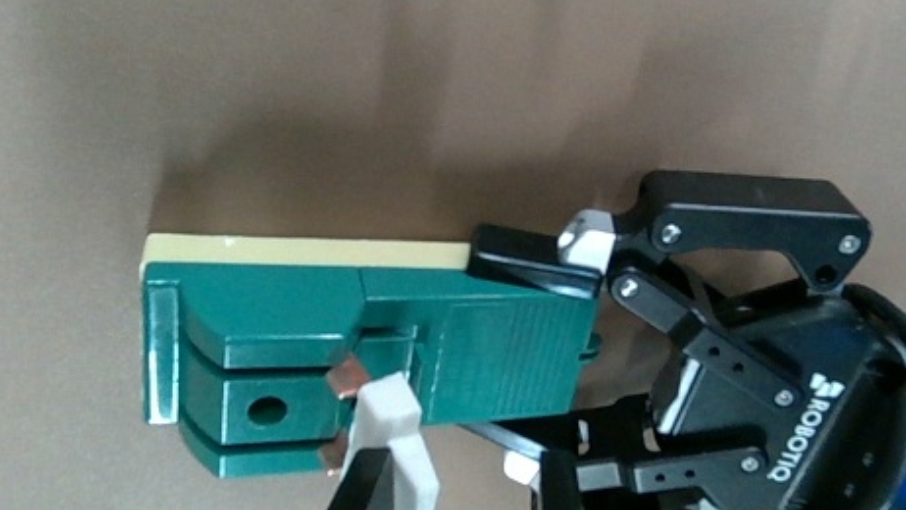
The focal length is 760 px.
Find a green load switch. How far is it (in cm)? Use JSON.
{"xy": [261, 324], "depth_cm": 17.2}
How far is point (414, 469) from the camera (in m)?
0.16
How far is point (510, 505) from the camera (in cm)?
27.9
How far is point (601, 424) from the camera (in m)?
0.25
